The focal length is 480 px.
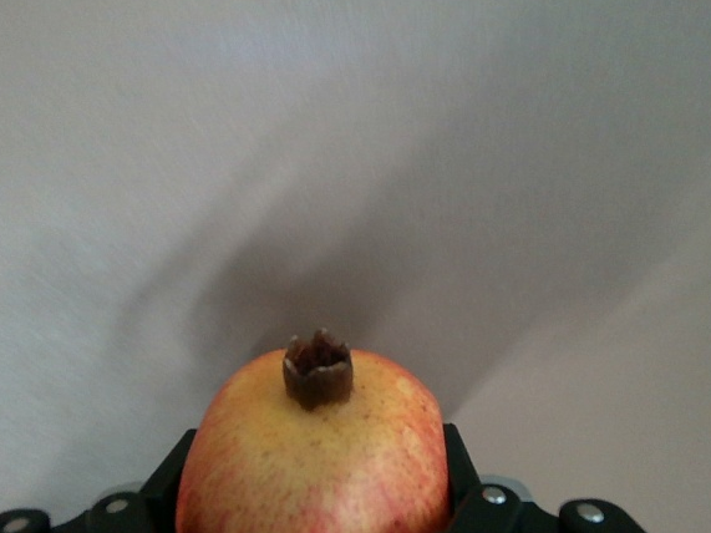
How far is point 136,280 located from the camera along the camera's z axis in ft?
0.516

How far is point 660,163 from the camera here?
171 millimetres

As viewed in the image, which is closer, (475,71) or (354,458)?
(354,458)

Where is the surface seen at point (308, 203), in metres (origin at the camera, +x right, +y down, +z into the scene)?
(-0.016, -0.021, 0.158)

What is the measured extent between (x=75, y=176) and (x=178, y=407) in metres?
0.085

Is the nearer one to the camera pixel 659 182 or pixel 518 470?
pixel 659 182

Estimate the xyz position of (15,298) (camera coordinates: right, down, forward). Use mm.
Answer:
(-109, 10, 153)

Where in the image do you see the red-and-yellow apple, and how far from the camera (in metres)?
(325, 422), 0.114 metres

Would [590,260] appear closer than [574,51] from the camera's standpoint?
No

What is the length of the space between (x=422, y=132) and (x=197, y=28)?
0.075 meters

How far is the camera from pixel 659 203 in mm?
175

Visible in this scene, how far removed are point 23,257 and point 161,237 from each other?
0.141ft

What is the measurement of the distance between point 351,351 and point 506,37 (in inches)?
4.33

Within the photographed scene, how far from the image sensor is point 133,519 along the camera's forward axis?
102mm

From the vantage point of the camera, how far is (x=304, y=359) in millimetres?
120

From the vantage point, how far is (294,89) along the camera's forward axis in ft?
0.487

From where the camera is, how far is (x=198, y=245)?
0.515 feet

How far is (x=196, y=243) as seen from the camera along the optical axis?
0.514 ft
